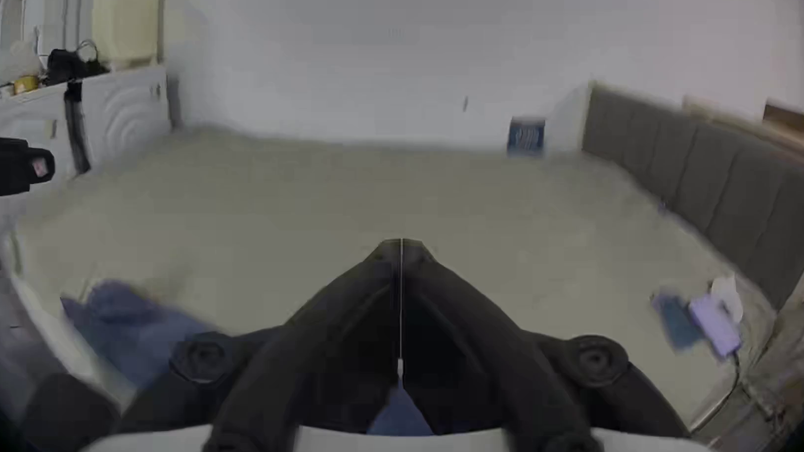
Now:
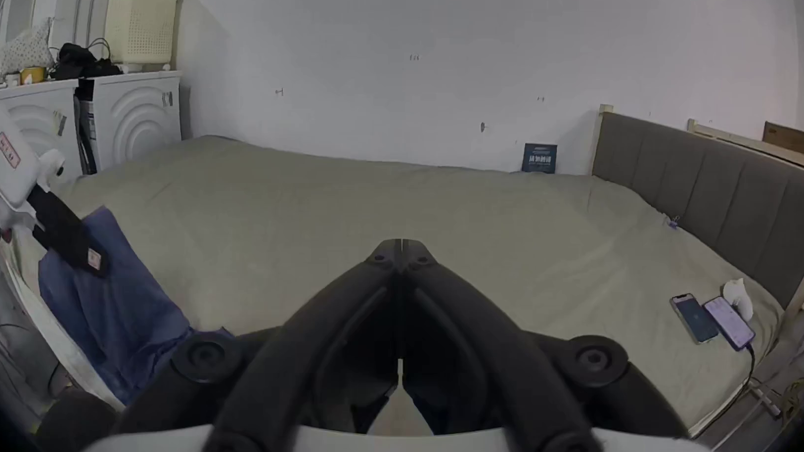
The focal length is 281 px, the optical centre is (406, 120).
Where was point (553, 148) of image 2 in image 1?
[541, 122]
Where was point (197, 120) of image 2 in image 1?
[186, 109]
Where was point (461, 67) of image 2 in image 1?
[441, 43]
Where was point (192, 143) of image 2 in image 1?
[181, 135]
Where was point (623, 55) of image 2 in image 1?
[614, 27]
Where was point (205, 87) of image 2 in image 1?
[192, 78]
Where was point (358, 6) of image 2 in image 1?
out of view
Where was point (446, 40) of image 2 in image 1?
[425, 16]
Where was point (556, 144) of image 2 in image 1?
[544, 118]
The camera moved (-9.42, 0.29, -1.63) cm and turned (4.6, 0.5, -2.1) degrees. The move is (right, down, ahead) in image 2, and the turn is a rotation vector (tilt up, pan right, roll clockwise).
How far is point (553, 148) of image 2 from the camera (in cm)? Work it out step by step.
Same point in image 1: (541, 122)
Lens distortion: too large to triangulate
Depth ≈ 124.8 cm
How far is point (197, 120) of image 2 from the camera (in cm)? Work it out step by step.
Same point in image 1: (186, 109)
Lens distortion: too large to triangulate
Depth ≈ 133.5 cm
